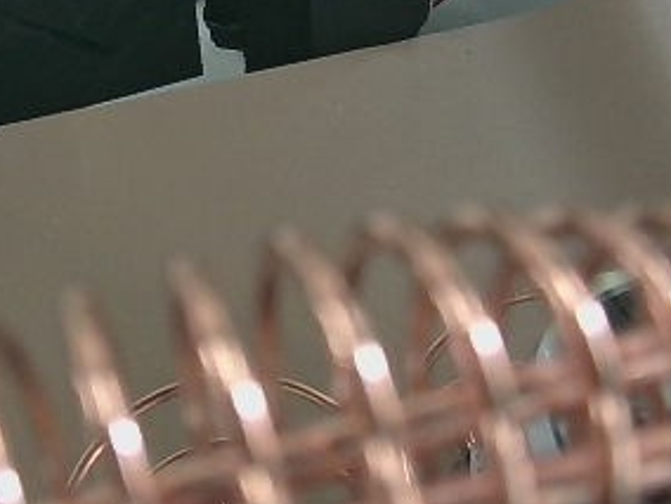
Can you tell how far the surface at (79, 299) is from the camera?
40.3 cm.
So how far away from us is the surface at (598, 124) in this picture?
44.7 cm.
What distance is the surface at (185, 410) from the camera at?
38.6 cm.
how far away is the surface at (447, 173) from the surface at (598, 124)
6.4 cm.
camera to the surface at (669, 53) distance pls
46.3 cm.
